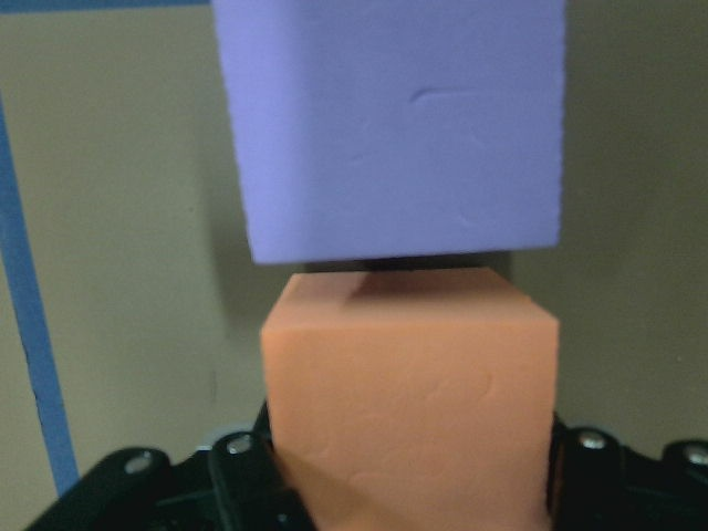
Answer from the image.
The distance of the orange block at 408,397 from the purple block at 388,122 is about 6 centimetres.
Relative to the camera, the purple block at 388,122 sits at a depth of 10 centimetres.
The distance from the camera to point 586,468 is 10 centimetres.
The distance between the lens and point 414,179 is 10 centimetres.
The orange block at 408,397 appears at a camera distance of 11 centimetres.
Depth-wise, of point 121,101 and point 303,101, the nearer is point 303,101.
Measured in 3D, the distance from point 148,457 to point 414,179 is 8 centimetres.
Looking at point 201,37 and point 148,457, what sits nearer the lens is point 148,457.
